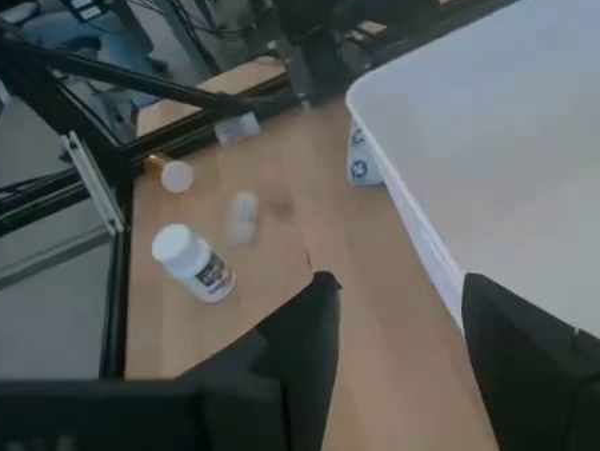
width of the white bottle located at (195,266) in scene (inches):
2
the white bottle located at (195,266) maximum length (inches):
4
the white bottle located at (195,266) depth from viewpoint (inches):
17
